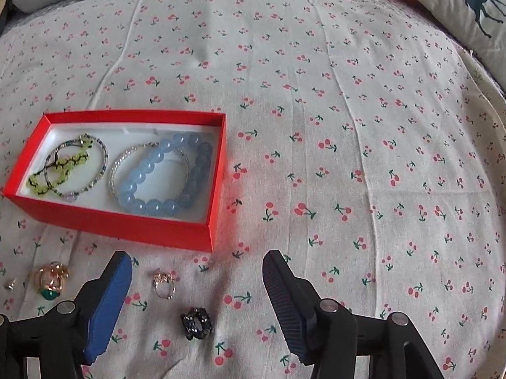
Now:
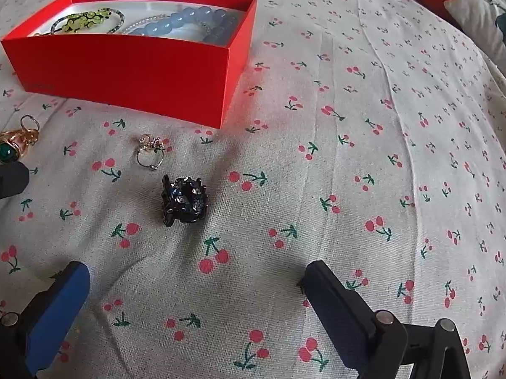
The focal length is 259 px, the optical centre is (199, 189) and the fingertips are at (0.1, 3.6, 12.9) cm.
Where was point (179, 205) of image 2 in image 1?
[193, 330]
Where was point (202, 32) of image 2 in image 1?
[182, 165]
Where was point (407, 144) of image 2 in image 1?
[374, 219]
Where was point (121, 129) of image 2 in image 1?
[136, 266]
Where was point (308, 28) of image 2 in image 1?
[278, 101]
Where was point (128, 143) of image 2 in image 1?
[145, 277]
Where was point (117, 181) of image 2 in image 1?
[146, 310]
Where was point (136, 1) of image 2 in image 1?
[112, 125]
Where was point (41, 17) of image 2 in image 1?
[28, 154]
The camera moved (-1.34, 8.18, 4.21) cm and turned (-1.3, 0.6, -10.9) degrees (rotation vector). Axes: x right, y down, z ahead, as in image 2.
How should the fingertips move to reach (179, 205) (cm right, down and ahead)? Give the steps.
In image 1: (193, 330)
Lens distortion: too large to triangulate
Estimated depth ≈ 11.4 cm
Right of the camera = (x − centre x) × depth ÷ focal length = (179 − 199) × 11.4 ÷ 259 = -0.9 cm
Down from the camera = (y − centre y) × depth ÷ focal length = (205 − 189) × 11.4 ÷ 259 = 0.7 cm
From the fingertips = (right, down, depth) − fingertips = (-0.9, 0.7, 11.4) − (0.1, 3.6, 12.9) = (-1.0, -2.9, -1.5) cm
Between the fingers? no
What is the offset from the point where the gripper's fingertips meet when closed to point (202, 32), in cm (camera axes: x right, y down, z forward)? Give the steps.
In image 1: (182, 165)
Lens distortion: too large to triangulate
Estimated depth ≈ 15.2 cm
Right of the camera ≈ 0.2 cm
Down from the camera ≈ -10.6 cm
From the fingertips = (right, down, depth) − fingertips = (0.2, -10.6, 15.2) − (0.1, 3.6, 12.9) = (0.1, -14.2, 2.3) cm
Between the fingers? no
